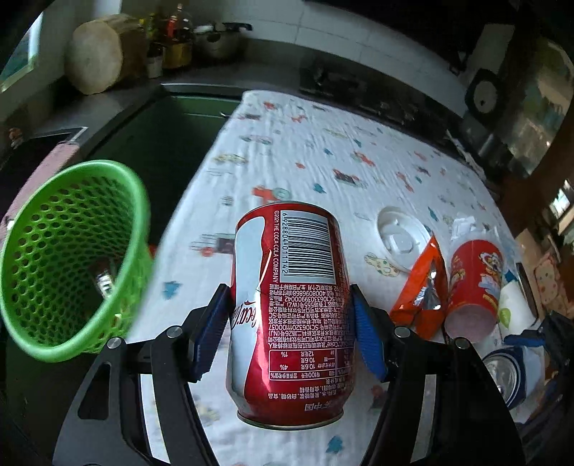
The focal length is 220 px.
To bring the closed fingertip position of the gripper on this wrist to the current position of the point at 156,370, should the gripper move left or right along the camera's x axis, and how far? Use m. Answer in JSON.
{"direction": "left", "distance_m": 0.042}

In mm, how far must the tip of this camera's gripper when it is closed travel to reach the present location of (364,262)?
127

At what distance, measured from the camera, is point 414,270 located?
0.198 m

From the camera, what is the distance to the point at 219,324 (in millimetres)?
92

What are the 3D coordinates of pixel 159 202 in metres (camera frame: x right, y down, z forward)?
(-0.460, -0.103, 0.685)

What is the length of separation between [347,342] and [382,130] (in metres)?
0.559

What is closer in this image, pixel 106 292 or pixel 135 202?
pixel 135 202

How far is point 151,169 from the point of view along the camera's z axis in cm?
58.8

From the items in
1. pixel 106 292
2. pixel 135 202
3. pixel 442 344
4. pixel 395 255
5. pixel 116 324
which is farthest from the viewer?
pixel 106 292

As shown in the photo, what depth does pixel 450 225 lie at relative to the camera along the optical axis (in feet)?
1.035

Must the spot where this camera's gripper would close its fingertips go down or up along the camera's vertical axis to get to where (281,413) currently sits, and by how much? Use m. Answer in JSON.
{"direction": "down", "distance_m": 0.036}

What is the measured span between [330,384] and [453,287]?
18.3 centimetres

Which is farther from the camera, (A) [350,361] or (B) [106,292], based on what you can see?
(B) [106,292]

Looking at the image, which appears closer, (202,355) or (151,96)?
(202,355)

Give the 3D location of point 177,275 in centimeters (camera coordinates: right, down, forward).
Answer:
(-9.9, 3.9, 17.5)

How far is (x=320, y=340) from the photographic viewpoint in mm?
80

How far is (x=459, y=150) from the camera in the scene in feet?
2.373

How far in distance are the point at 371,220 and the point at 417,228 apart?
6.9cm

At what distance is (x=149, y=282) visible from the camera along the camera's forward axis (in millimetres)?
164

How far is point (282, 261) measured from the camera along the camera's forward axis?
95 mm

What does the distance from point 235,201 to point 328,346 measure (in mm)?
194

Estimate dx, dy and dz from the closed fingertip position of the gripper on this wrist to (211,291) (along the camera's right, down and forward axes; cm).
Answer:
(-6.6, 1.6, 4.5)

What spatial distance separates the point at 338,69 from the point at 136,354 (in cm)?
120.5

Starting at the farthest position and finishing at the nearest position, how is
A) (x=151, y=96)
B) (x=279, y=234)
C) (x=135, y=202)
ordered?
(x=151, y=96), (x=135, y=202), (x=279, y=234)

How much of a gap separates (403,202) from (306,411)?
1.062ft

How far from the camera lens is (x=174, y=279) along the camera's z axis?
0.565 feet

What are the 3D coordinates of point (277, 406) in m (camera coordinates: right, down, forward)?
(-0.005, 0.067, 0.065)
